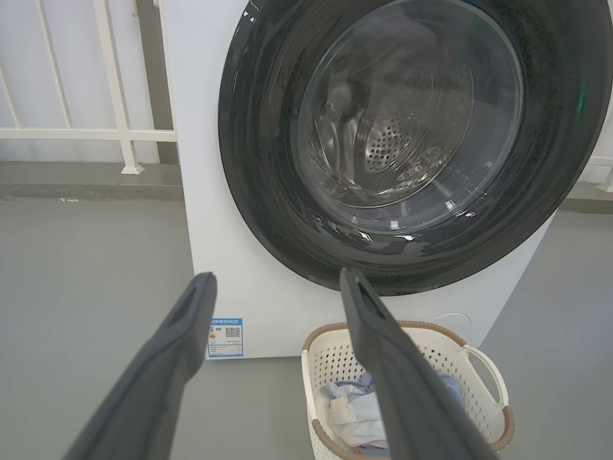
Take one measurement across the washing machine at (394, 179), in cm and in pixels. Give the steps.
True size: about 52.1 cm
Opposite edges: (182, 179), (576, 179)
Size in the image = 576 - 182 = 394 px
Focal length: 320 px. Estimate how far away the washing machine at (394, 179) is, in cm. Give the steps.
Depth = focal length * true size / size in the image = 320 * 52.1 / 394 = 42.3 cm
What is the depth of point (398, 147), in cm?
47.0
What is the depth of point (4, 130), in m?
1.072
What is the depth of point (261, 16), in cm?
31.0
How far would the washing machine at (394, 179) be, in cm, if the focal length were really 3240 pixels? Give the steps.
Depth = focal length * true size / size in the image = 3240 * 52.1 / 394 = 428.4 cm
